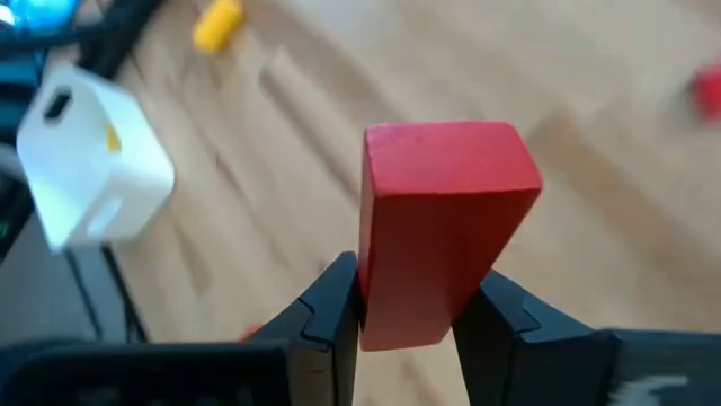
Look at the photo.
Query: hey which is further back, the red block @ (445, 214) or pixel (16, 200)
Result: pixel (16, 200)
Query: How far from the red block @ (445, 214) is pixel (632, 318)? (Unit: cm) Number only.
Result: 25.0
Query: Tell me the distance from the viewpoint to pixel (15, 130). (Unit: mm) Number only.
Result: 484
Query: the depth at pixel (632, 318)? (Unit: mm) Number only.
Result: 235
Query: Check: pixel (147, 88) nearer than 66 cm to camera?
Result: yes
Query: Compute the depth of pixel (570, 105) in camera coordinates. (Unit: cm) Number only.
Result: 26.0
